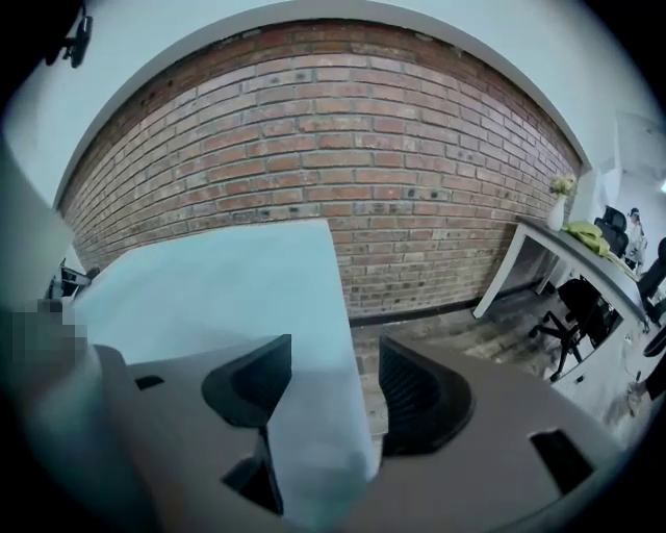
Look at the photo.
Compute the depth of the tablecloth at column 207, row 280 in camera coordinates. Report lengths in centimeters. 19.6 cm.
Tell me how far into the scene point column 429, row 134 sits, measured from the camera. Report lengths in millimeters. 424 mm.
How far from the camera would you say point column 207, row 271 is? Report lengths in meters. 0.216 m.
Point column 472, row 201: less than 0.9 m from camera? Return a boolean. True
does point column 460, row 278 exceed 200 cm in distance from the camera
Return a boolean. False
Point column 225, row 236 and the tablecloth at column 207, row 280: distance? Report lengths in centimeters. 18.6 cm.
